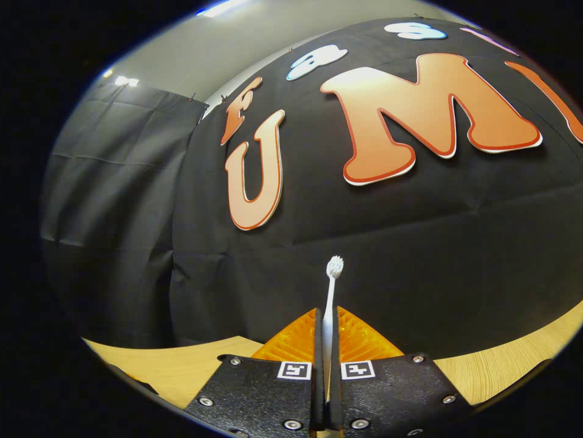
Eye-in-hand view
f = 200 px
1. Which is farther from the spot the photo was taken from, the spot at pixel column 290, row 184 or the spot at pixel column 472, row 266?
the spot at pixel column 290, row 184
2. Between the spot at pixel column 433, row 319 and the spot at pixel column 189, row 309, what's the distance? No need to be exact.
around 0.81 m
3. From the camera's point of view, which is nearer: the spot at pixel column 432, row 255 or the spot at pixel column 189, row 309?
the spot at pixel column 432, row 255
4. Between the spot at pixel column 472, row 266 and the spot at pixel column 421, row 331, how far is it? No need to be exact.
around 0.14 m
